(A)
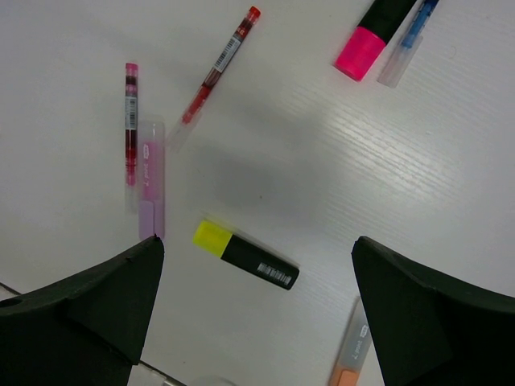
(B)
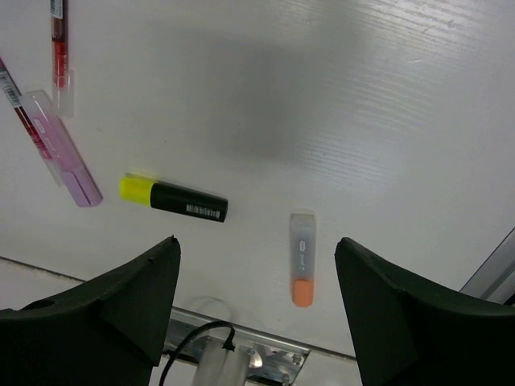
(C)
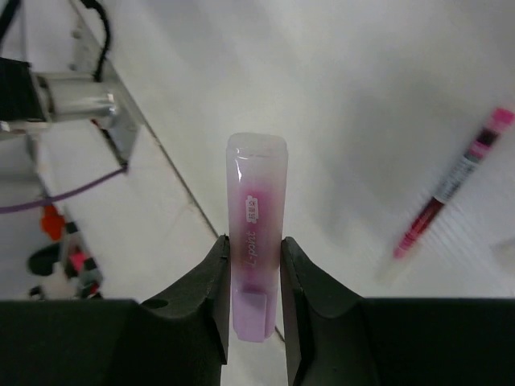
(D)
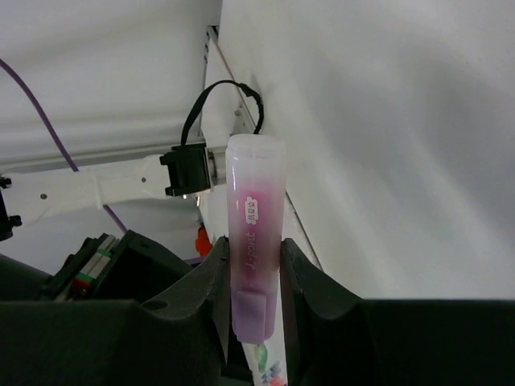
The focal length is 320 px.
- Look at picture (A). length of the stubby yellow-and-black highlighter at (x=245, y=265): 103mm.
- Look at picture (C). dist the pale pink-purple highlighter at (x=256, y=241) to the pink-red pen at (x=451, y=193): 128mm.
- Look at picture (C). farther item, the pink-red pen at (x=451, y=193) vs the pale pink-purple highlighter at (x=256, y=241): The pink-red pen.
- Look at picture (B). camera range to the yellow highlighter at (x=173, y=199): 303mm.
